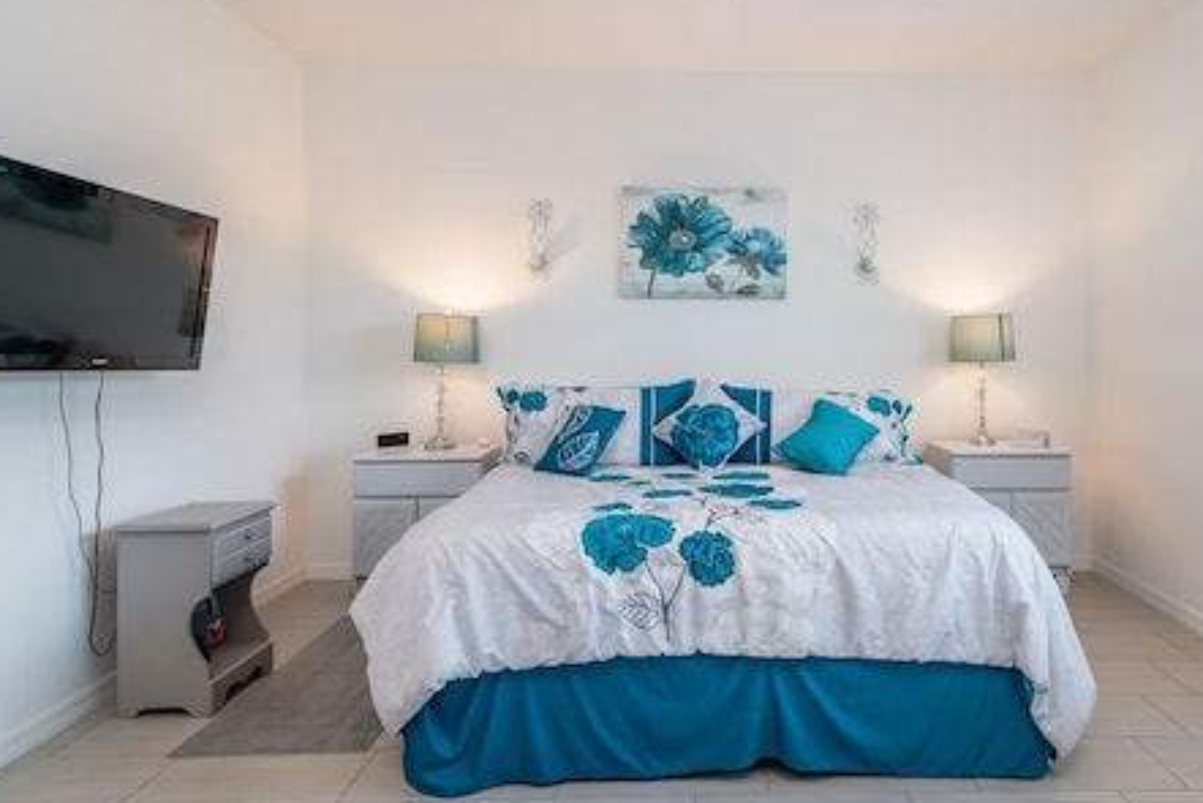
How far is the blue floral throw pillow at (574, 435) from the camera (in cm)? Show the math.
Opposite edges: (533, 468), (625, 411)
Physical span ≈ 46.9 cm
Apparent span = √((625 − 533)² + (468 − 411)²) = 108 px
Focal length ≈ 800 px
Depth = focal length × physical span / apparent span = 800 × 46.9 / 108 = 347.4 cm
